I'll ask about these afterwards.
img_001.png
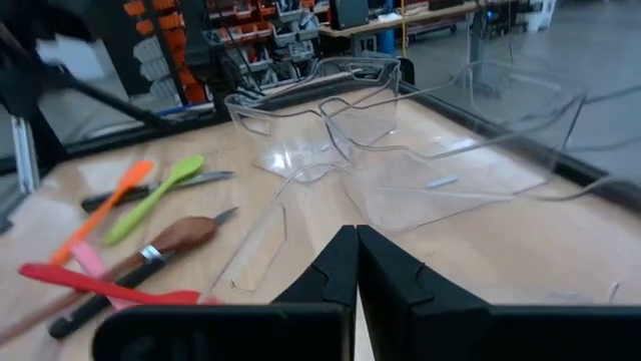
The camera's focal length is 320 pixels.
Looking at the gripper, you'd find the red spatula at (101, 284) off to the left in this shot.
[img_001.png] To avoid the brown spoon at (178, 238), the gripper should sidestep right.
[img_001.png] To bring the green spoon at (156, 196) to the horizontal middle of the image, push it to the right.
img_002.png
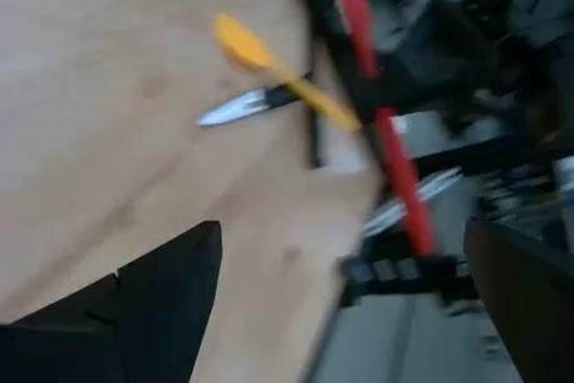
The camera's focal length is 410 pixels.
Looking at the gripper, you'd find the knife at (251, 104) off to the left in this shot.
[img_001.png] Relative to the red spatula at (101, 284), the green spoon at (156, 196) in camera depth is farther.
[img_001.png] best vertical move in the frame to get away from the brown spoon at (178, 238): up
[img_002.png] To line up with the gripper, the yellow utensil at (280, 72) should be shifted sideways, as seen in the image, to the right.
